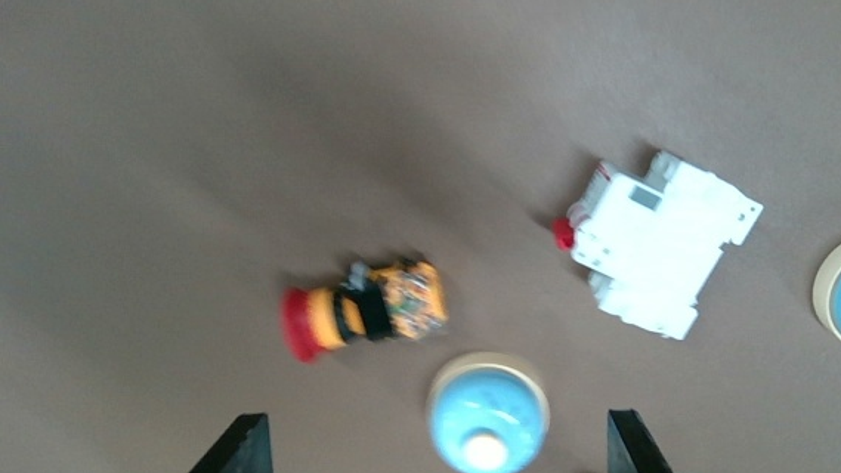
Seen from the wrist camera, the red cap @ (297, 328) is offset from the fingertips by 7.5cm left.
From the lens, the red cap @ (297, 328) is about 27.7cm away.
